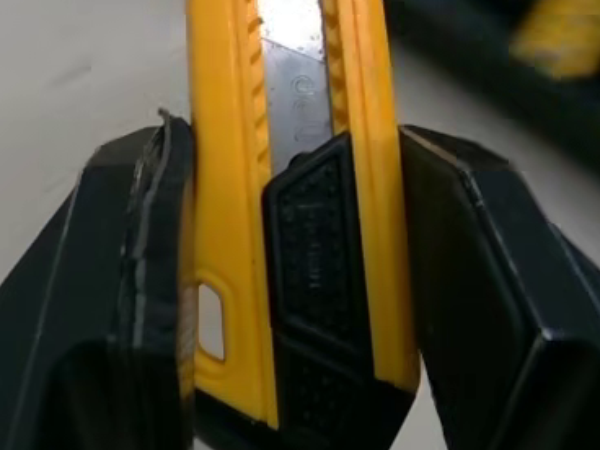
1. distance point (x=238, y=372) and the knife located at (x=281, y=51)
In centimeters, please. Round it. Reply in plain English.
The knife located at (x=281, y=51) lies at a distance from point (x=238, y=372) of about 5 cm.
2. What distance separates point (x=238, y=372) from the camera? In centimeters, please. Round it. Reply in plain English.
The depth of point (x=238, y=372) is 8 cm.
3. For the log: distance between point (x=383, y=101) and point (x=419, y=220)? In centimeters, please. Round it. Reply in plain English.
Point (x=383, y=101) and point (x=419, y=220) sit about 2 cm from each other.
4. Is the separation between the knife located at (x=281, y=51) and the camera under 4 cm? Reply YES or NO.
NO
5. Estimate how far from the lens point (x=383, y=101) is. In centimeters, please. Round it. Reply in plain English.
Point (x=383, y=101) sits 9 cm from the camera.
